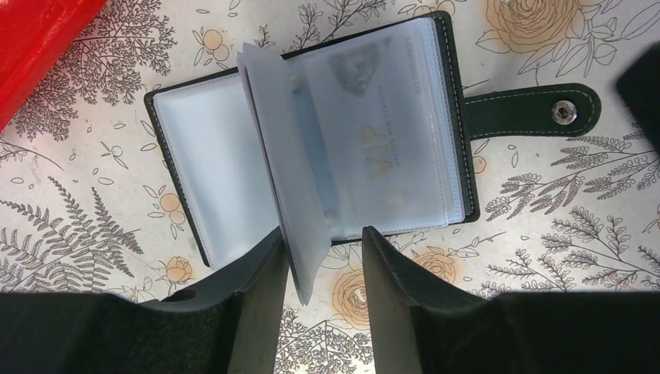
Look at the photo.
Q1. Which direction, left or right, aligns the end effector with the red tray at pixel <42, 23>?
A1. Left.

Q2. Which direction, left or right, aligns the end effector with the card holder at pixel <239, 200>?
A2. Left.

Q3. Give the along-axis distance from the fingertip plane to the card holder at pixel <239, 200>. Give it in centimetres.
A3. Approx. 3.1 centimetres.

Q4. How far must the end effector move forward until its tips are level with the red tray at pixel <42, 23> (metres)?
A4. Approx. 0.064 metres.

